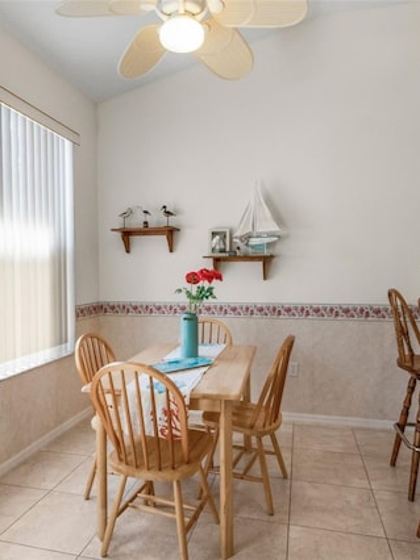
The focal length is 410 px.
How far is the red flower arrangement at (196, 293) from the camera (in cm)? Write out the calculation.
Endpoints: (187, 306), (222, 277)
Physical size ~ 25.6 cm
Apparent size = sqrt((222 - 187)**2 + (306 - 277)**2) = 45 px
Depth = focal length * physical size / apparent size = 410 * 25.6 / 45 = 233.2 cm
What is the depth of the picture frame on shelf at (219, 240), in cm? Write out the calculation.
Endpoints: (221, 227), (221, 253)
Physical size ~ 21.5 cm
Apparent size = 253 - 227 = 26 px
Depth = focal length * physical size / apparent size = 410 * 21.5 / 26 = 339.0 cm
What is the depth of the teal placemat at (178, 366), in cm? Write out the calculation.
Endpoints: (156, 369), (210, 358)
Physical size ~ 29.0 cm
Apparent size = sqrt((210 - 156)**2 + (369 - 358)**2) = 55 px
Depth = focal length * physical size / apparent size = 410 * 29.0 / 55 = 216.2 cm
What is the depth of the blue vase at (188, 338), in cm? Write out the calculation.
Endpoints: (189, 311), (189, 358)
Physical size ~ 26.5 cm
Apparent size = 358 - 311 = 47 px
Depth = focal length * physical size / apparent size = 410 * 26.5 / 47 = 231.2 cm
